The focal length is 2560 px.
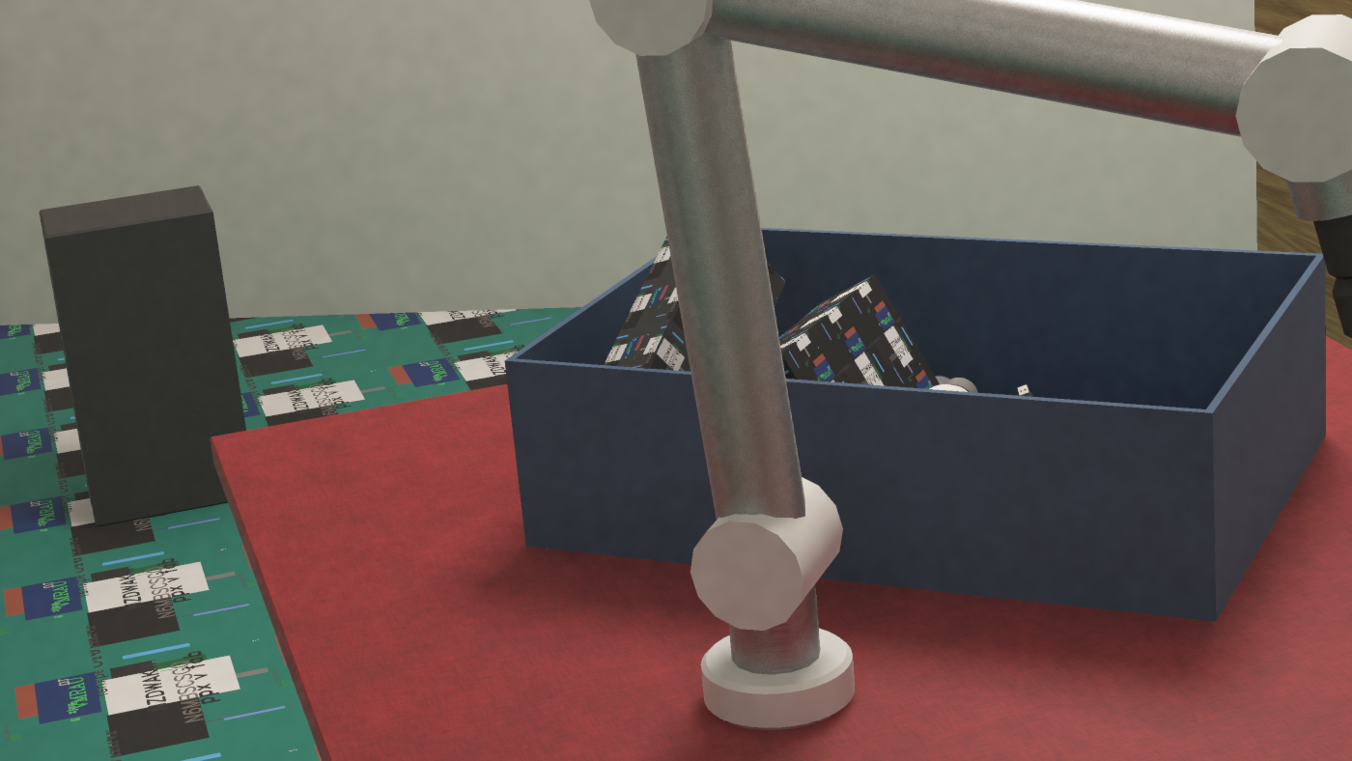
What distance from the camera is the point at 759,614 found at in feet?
5.972

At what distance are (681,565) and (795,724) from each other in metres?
0.323

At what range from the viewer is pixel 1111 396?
2.355 meters

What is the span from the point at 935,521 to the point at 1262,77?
0.576 metres

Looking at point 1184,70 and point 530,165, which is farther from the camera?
point 530,165

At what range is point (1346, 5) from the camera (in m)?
3.408

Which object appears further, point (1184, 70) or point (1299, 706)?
point (1299, 706)

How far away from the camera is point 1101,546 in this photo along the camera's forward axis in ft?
6.460

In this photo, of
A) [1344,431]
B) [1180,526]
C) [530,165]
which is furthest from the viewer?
[530,165]

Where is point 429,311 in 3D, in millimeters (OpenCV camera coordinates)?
(-510, -143, 5286)

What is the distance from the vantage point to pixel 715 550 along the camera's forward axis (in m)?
1.816

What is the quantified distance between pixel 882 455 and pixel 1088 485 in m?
0.168

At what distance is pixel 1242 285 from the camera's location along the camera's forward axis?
7.430 feet

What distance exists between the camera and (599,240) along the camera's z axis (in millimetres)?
5172

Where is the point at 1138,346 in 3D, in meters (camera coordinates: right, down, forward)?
(0.420, -0.031, 2.327)

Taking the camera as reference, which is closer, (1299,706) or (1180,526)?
(1299,706)

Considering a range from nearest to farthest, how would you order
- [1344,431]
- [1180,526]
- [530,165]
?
[1180,526] < [1344,431] < [530,165]

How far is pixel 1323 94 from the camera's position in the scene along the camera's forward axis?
1543 mm

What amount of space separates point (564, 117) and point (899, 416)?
3.162 m

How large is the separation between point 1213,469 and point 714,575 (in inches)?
15.36

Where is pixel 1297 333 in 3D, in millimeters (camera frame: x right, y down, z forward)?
(522, -39, 2146)

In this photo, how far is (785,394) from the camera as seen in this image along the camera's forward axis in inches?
71.09

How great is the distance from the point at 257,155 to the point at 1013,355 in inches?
122.41
